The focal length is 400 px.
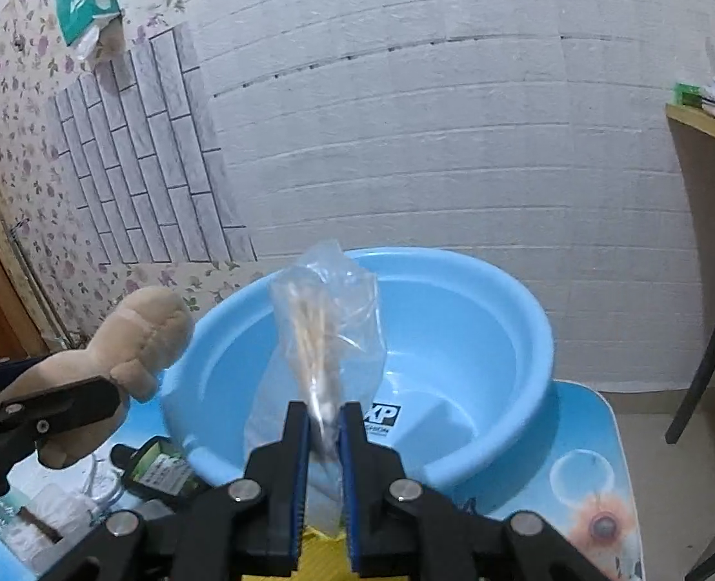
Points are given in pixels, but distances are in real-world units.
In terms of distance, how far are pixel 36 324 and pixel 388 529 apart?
2.250 m

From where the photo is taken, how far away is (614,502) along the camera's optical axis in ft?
0.636

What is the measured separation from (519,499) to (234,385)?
225 millimetres

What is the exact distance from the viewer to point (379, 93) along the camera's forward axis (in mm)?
644

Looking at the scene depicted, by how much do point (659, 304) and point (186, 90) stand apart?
3.667 ft

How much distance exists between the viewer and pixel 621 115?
1.721 ft

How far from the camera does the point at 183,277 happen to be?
103.1 centimetres

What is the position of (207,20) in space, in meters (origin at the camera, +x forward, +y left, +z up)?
(0.628, 0.290, 0.556)

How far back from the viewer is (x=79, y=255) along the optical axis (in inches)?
45.01

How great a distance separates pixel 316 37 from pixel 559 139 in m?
0.465

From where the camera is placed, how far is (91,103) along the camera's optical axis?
2.618ft

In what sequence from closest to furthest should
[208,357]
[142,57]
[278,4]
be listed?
[208,357] < [278,4] < [142,57]

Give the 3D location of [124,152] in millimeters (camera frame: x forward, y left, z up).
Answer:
(859, 599, 372)

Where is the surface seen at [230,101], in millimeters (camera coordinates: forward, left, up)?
(722, 255, 394)

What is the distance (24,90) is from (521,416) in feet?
4.899

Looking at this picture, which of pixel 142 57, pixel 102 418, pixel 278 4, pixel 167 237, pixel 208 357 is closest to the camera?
pixel 102 418

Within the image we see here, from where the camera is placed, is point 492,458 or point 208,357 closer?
point 492,458

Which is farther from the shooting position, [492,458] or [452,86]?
[452,86]

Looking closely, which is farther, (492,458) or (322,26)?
(322,26)

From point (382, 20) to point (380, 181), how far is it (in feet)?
1.005

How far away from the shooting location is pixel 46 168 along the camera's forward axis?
97.0cm

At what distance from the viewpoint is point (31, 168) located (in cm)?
99.1

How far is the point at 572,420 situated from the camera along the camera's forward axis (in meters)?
0.264
